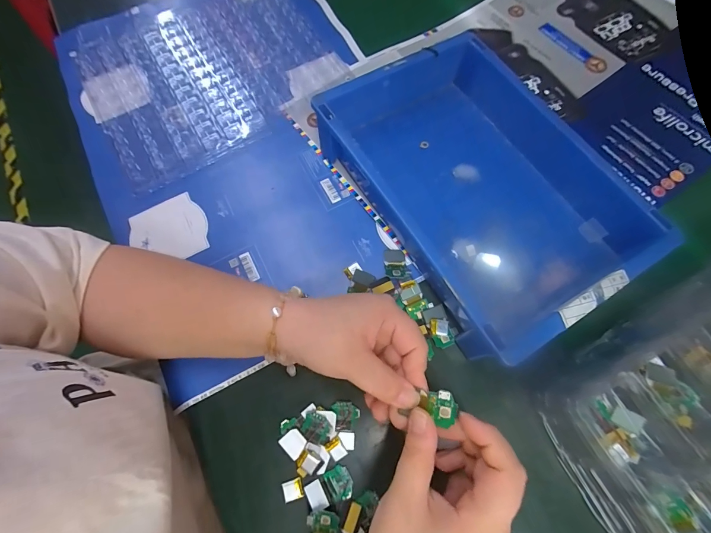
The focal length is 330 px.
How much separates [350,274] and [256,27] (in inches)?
14.71

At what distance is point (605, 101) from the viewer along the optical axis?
43.9 cm

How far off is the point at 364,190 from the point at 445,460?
0.871 feet

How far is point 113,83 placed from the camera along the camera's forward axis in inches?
16.95

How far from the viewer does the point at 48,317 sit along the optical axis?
0.790 ft

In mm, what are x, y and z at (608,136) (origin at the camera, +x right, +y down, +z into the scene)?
(315, -162, 418)

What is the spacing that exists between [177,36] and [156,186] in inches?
9.33

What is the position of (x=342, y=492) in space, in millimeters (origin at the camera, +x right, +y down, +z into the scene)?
(-11, 189, 281)

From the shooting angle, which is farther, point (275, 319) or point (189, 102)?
point (189, 102)

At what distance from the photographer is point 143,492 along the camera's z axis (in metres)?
0.198

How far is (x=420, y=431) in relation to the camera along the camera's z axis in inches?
8.55

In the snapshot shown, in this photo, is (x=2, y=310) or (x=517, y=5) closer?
(x=2, y=310)

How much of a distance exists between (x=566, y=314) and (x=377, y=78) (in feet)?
0.945

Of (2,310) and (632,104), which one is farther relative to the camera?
(632,104)

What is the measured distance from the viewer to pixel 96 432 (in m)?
0.195

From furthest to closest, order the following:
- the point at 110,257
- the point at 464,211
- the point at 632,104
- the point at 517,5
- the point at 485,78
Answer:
the point at 517,5 → the point at 632,104 → the point at 485,78 → the point at 464,211 → the point at 110,257

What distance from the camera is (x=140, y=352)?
29.4 centimetres

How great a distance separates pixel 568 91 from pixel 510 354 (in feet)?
1.317

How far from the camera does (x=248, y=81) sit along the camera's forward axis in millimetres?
424

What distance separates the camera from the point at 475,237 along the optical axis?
33.8 cm

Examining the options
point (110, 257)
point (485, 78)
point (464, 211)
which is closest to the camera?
point (110, 257)

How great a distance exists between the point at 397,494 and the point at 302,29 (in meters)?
0.530

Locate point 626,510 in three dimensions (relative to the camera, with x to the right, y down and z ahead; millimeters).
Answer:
(196, 176, 242)
